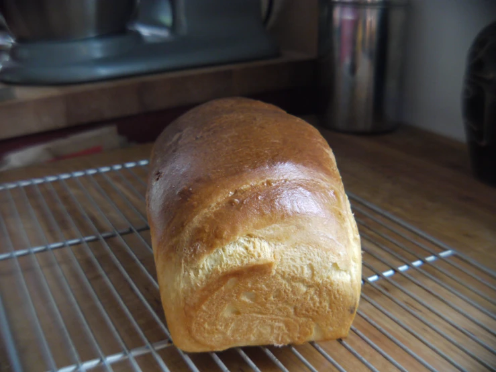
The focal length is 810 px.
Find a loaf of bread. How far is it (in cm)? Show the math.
Pixel: (252, 229)
Edge pixels: (213, 102), (284, 344)
Size in the image = √((284 - 213)² + (344 - 102)²) = 252 px
Physical size ≈ 14.5 cm
Depth = focal length × physical size / size in the image = 810 × 14.5 / 252 = 46.6 cm
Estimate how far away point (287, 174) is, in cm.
48.0
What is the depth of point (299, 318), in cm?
46.4
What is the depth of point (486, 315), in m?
0.496
